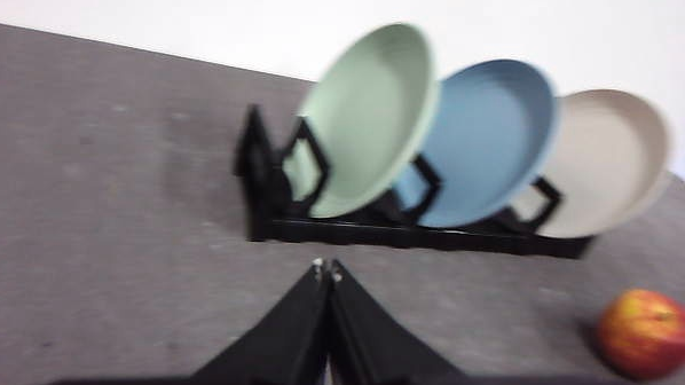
Input: Distance and direction, both horizontal and vertical, from the gripper's aim to the apple (centimetres)?
Output: Right 26 cm, down 20 cm
Input: How far are the gripper fingertips from the rack at [278, 217] (centimetres)?
Output: 33 cm
Input: On which side, left or right, of the fingers is the blue plate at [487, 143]?
Output: Right
